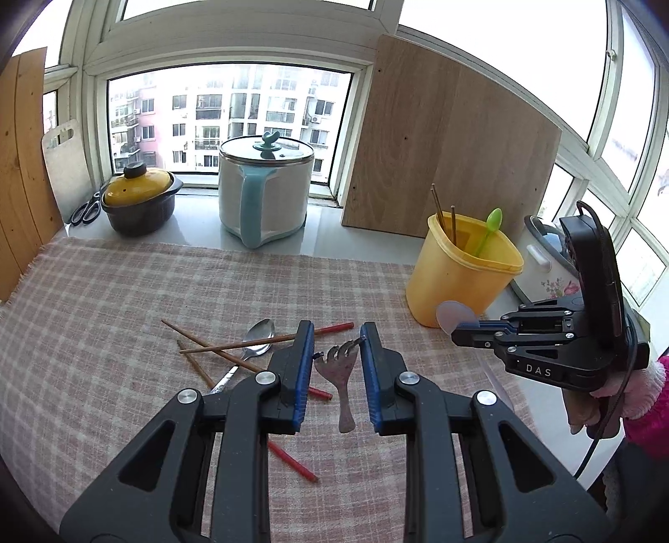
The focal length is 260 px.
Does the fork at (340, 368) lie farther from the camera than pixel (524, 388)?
no
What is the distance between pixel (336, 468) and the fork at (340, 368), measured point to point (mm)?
166 millimeters
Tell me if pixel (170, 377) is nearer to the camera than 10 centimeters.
no
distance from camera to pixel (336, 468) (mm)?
192 millimeters
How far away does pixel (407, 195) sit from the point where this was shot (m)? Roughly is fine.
0.51 meters
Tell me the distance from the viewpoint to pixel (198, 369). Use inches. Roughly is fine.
9 inches
